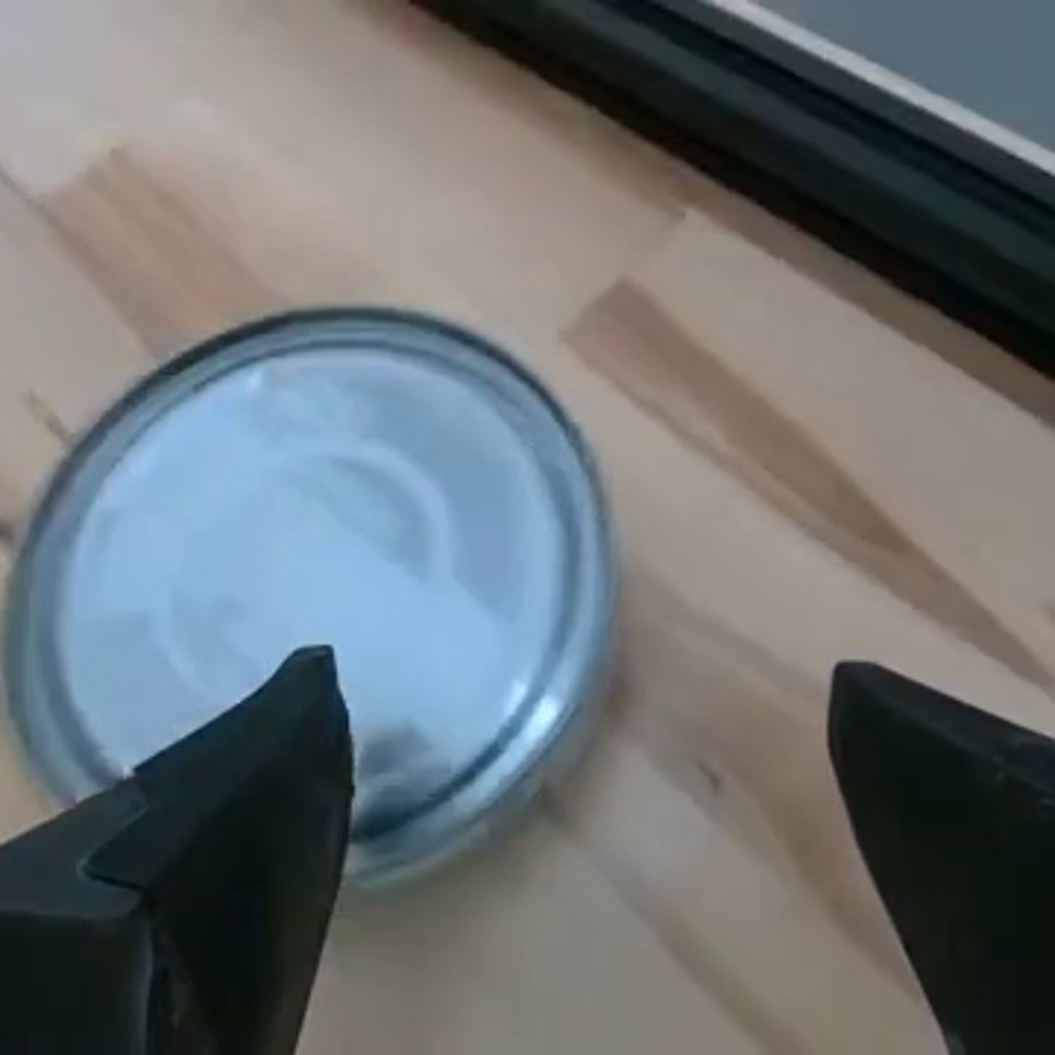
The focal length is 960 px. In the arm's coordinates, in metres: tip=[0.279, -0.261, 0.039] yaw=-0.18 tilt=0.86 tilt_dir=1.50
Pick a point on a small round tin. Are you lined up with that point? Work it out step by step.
Small round tin: pixel (326, 493)
Spot straight below the gripper: (614, 783)
Gap right in the image ≈ -0.039 m
Gap up in the image ≈ 0.035 m
Image right, in the arm's axes = (cos(yaw), sin(yaw)) = (cos(-0.18), sin(-0.18)) = (0.984, -0.179)
Image up, in the arm's axes = (-sin(yaw), cos(yaw)) = (0.179, 0.984)
Move = gap right × image right + gap up × image up = -0.039 × (0.984, -0.179) + 0.035 × (0.179, 0.984) = (-0.032, 0.041) m
New position = tip + move = (0.279, -0.261) + (-0.032, 0.041) = (0.247, -0.220) m
Length of the move = √((-0.032)² + 0.041²) = 0.052 m
Lined up (within 0.02 m)? 0.052 ≥ 0.02, so no
